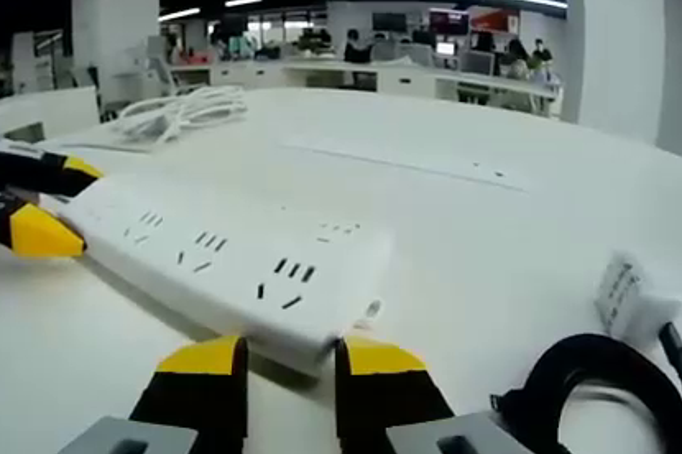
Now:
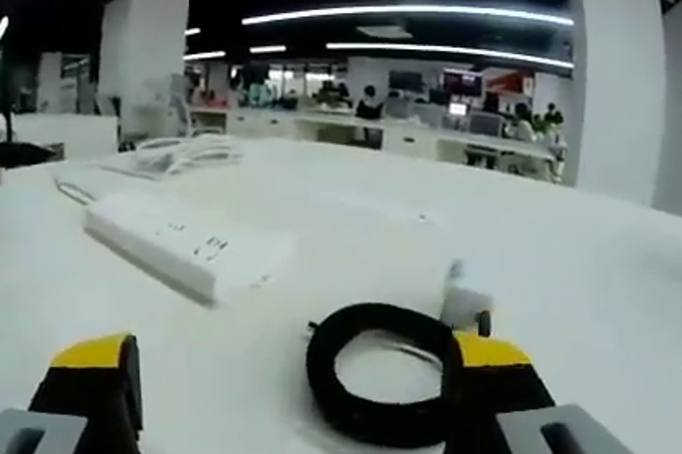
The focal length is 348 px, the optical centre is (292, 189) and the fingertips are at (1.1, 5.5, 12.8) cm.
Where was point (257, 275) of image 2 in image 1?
[362, 308]
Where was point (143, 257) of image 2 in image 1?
[175, 305]
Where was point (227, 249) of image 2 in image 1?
[315, 278]
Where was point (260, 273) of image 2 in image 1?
[365, 303]
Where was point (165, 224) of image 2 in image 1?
[190, 239]
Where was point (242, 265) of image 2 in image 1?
[338, 300]
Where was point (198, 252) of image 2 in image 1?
[264, 291]
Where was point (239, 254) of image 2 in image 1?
[330, 281]
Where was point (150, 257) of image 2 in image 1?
[186, 305]
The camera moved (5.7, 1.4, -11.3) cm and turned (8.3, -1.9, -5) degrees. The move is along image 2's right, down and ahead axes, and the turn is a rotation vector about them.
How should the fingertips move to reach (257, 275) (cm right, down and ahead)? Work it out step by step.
Same point in image 1: (362, 308)
Lens distortion: small
With the camera's turn undone = (362, 308) rotated by (-8.3, 1.9, 5) degrees = (365, 376)
Shift in x = 365 - 257 = 108 px
Pixels from centre = 365 - 292 = 73 px
Depth = (focal length · move right - pixels from centre · move ahead) / shift = (348 · 5.7 - 73 · (-11.3)) / 108 = (1983.6 - (-824.9)) / 108 = 2808.5 / 108 = 26.0 cm
Right of the camera ≈ -2.7 cm
Down from the camera ≈ 6.6 cm
From the fingertips = (right, down, depth) - fingertips = (-2.7, 6.6, 26.0) - (1.1, 5.5, 12.8) = (-3.8, 1.1, 13.2) cm
Between the fingers? no
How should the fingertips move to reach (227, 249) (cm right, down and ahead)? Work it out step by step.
Same point in image 1: (315, 278)
Lens distortion: small
With the camera's turn undone = (315, 278) rotated by (-8.3, 1.9, 5) degrees = (318, 337)
Shift in x = 318 - 227 = 91 px
Pixels from centre = 318 - 292 = 26 px
Depth = (focal length · move right - pixels from centre · move ahead) / shift = (348 · 5.7 - 26 · (-11.3)) / 91 = (1983.6 - (-293.8)) / 91 = 2277.4 / 91 = 25.0 cm
Right of the camera = (x - centre x) · depth / focal length = (227 - 292) · 25.0 / 348 = -4.7 cm
Down from the camera = (y - centre y) · depth / focal length = (249 - 189) · 25.0 / 348 = 4.3 cm
From the fingertips = (right, down, depth) - fingertips = (-4.7, 4.3, 25.0) - (1.1, 5.5, 12.8) = (-5.8, -1.2, 12.2) cm
Between the fingers? no
